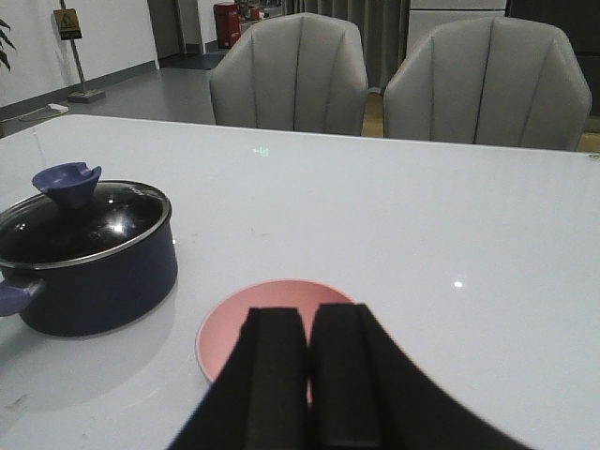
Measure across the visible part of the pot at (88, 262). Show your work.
Physical size ≈ 15.9 cm
Edges: (88, 169), (88, 334)
Apparent size = 334 − 169 = 165 px
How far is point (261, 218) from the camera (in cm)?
63.7
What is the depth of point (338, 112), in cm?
131.0
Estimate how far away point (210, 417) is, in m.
0.074
